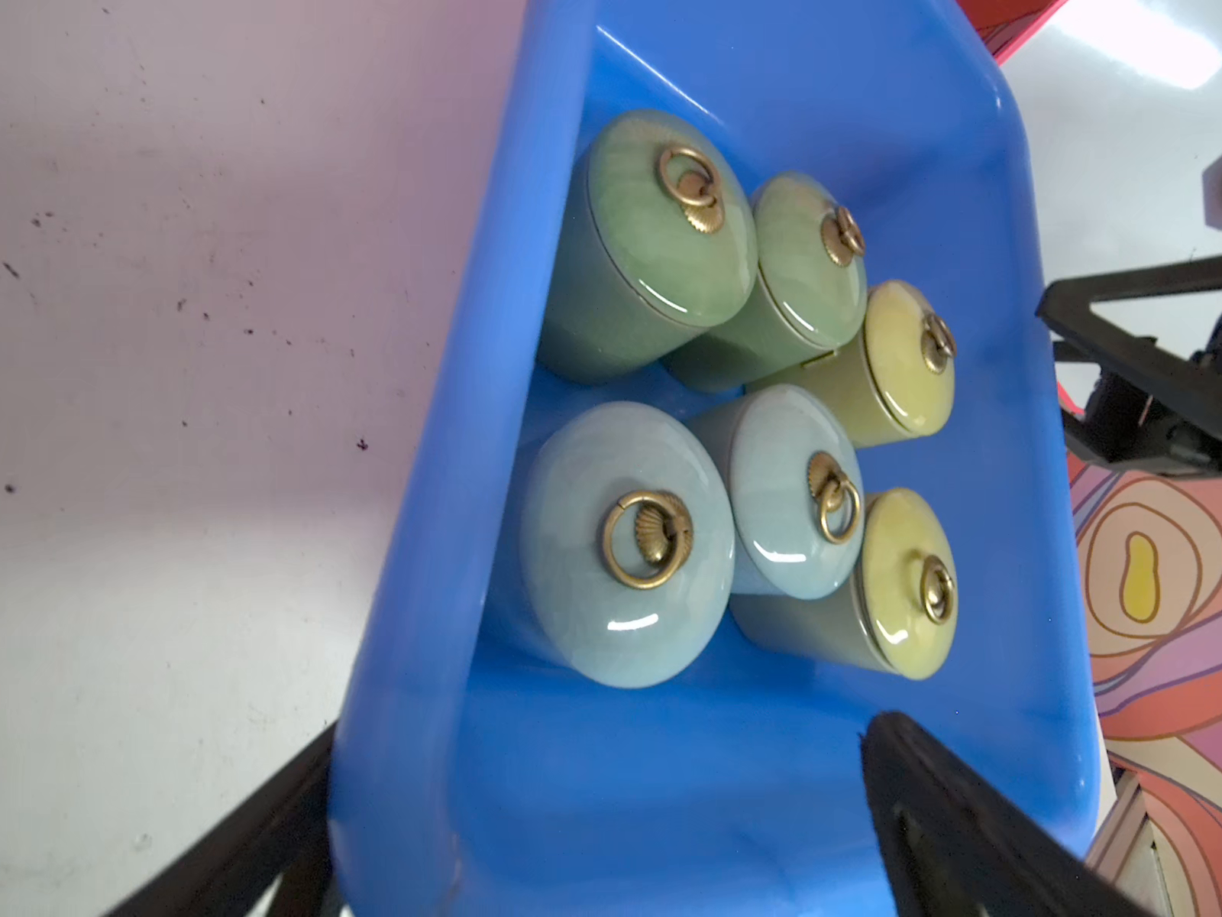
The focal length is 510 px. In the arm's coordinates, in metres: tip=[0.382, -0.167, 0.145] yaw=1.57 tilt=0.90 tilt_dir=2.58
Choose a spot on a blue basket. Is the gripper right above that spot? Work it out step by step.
Blue basket: at (885, 106)
Spot straight below the gripper: (436, 665)
Offset right in the picture: about 0.196 m
Offset up in the picture: about 0.271 m
Picture right, in the arm's axes = (cos(yaw), sin(yaw)) = (cos(1.57), sin(1.57)) = (0.001, 1.000)
Picture up, in the arm's axes = (-sin(yaw), cos(yaw)) = (-1.000, 0.001)
Move = offset right * picture right + offset up * picture up = 0.196 * (0.001, 1.000) + 0.271 * (-1.000, 0.001) = (-0.271, 0.196) m
New position = tip + move = (0.382, -0.167) + (-0.271, 0.196) = (0.111, 0.029) m
Distance to move = sqrt((-0.271)^2 + 0.196^2) = 0.334 m
Lined up (within 0.02 m)? 0.334 >= 0.02, so no
